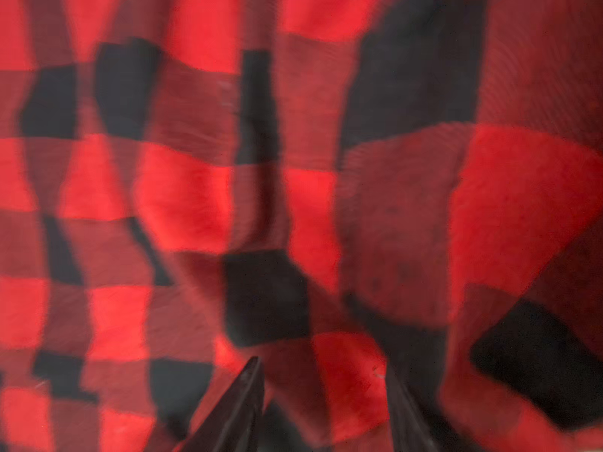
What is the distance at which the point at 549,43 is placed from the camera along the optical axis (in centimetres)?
6.6

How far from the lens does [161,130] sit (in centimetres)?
10.2

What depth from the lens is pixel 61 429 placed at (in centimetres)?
14.8

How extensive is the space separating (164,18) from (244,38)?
0.110ft

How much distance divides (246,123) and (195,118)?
0.068 feet

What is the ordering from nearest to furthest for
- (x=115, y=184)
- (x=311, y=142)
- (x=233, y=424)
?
(x=233, y=424)
(x=311, y=142)
(x=115, y=184)

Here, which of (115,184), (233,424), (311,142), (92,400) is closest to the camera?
(233,424)

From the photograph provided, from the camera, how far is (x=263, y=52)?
0.295 feet

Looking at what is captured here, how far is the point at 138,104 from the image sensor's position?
104 millimetres

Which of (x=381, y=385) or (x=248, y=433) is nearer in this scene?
(x=248, y=433)

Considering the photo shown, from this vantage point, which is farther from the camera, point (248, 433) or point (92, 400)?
point (92, 400)

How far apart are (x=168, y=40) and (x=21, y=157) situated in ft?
0.31

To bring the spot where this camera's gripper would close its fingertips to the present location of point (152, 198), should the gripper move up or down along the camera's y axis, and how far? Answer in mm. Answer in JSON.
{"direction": "up", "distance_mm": 61}

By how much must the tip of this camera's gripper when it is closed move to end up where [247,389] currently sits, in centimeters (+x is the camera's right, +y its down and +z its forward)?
(-2.3, -0.5, -1.7)

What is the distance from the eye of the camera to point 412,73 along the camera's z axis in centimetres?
8.0

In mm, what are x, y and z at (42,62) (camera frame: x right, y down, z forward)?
(-115, -69, 124)

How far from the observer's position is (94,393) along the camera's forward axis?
0.14m

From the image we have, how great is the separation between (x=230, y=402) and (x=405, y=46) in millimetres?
114

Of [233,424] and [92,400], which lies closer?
[233,424]

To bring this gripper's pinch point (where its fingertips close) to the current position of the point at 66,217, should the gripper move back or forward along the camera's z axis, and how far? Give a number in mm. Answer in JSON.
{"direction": "forward", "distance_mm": 36}

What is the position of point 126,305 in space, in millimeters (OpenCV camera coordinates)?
(-83, 36, 128)

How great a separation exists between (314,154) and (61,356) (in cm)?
16.4

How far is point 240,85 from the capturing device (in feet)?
0.31

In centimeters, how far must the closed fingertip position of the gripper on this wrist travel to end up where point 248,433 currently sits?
2.9

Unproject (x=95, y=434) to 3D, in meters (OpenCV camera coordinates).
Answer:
(-0.108, 0.103, 0.143)

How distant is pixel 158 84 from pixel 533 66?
0.414ft

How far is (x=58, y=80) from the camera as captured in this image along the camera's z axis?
0.12 meters
